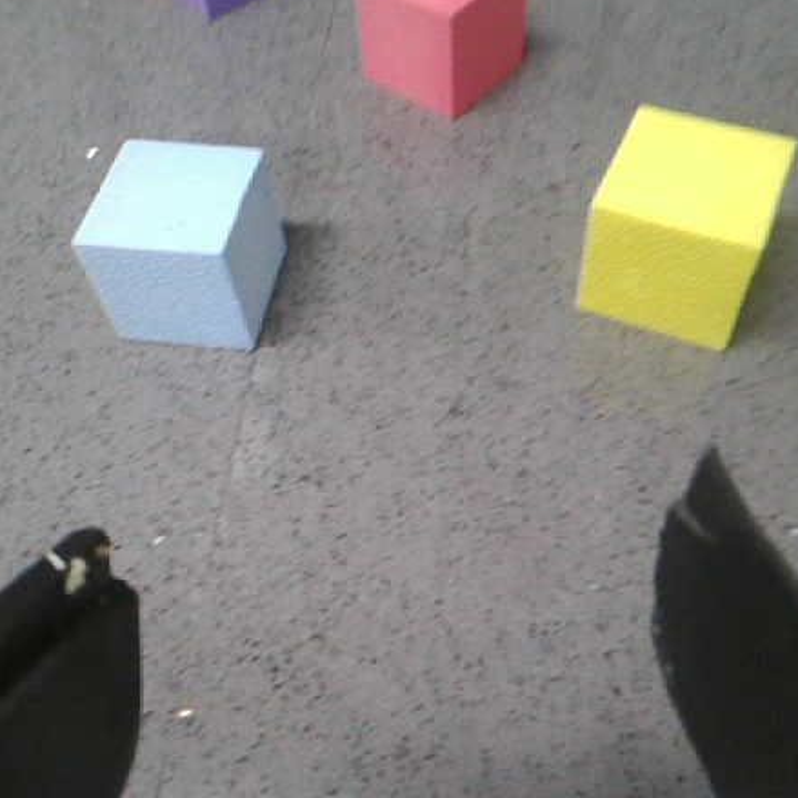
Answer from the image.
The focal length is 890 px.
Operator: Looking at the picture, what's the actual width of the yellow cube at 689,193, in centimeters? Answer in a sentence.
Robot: The physical width of the yellow cube at 689,193 comes out to 5.8 centimeters.
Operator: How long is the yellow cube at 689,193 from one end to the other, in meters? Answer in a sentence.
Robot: Judging from the image, the yellow cube at 689,193 is about 0.083 meters long.
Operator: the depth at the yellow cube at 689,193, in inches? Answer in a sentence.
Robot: The yellow cube at 689,193 has a depth from the camera of 12.7 inches.
